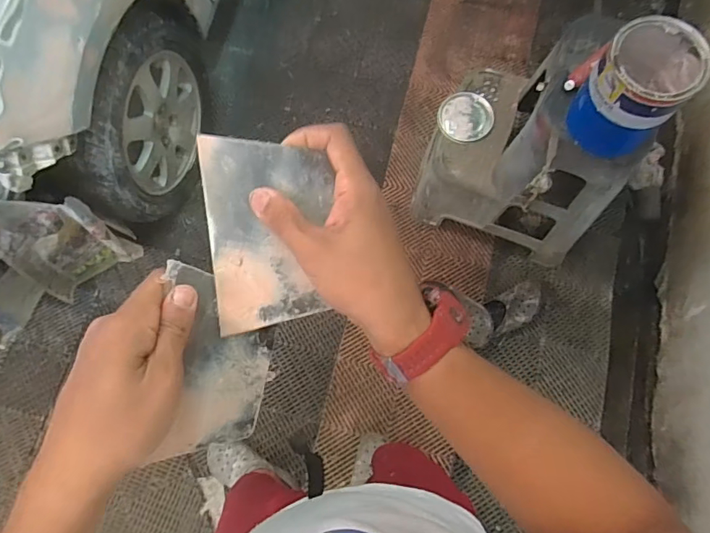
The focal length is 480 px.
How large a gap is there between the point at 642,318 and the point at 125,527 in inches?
68.43

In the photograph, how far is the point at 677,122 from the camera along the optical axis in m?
1.643

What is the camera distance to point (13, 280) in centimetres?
126.8

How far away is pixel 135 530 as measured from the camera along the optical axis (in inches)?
52.76

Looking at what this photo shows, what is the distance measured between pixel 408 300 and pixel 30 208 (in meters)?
1.169

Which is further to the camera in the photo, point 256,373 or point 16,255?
point 16,255

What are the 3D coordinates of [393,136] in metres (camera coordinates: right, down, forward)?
(0.132, -0.444, 1.648)

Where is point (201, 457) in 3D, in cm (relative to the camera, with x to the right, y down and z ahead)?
(-44.9, 55.7, 139.5)

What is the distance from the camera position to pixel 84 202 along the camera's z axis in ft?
4.101

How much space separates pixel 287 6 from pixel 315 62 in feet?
0.929

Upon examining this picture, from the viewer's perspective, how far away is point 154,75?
133.5 centimetres

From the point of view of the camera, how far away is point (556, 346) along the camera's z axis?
4.756 ft

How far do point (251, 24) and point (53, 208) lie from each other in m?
1.025

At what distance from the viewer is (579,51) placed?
1.042 metres

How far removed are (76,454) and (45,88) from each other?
949 millimetres

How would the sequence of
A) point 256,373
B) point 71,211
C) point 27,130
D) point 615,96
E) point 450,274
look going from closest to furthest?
point 256,373 < point 615,96 < point 27,130 < point 71,211 < point 450,274

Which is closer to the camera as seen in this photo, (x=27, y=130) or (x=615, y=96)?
(x=615, y=96)

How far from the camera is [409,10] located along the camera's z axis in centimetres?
178.5

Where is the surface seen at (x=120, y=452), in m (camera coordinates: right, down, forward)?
(-0.140, 0.111, 0.286)

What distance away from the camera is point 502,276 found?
152.4cm

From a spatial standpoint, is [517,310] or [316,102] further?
[316,102]

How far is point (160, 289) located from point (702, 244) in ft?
5.040

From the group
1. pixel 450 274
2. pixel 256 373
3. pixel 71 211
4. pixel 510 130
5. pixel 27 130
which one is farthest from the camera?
pixel 450 274
